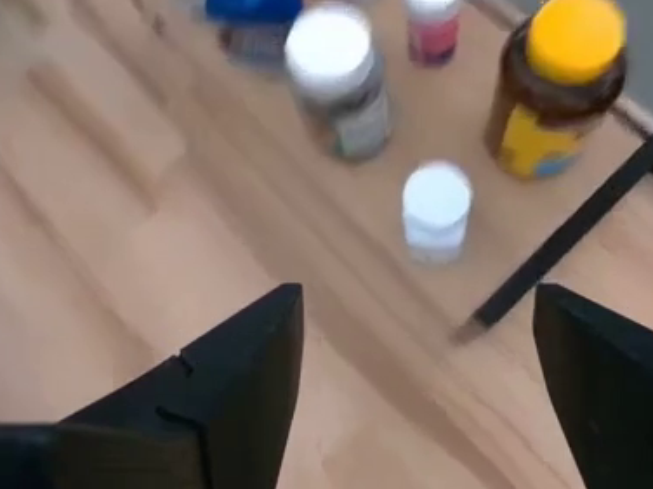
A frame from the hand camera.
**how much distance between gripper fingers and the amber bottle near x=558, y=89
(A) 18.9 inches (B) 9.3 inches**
(B) 9.3 inches

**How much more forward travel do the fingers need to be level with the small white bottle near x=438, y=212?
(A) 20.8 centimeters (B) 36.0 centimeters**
(A) 20.8 centimeters

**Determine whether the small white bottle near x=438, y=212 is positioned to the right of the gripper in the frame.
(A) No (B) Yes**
(B) Yes

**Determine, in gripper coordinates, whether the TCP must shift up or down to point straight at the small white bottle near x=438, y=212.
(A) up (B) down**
(B) down

